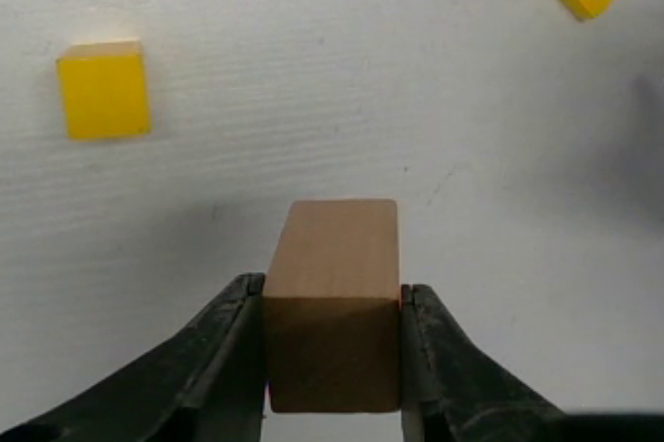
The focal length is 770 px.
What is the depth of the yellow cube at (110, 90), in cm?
22.6
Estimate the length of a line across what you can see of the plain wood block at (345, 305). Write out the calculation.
Actual size ≈ 2.3 cm
Edge pixels: (265, 305), (400, 305)
Apparent size = 400 − 265 = 135 px
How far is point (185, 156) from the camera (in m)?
0.291
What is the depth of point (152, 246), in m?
0.296
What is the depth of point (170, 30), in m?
0.277
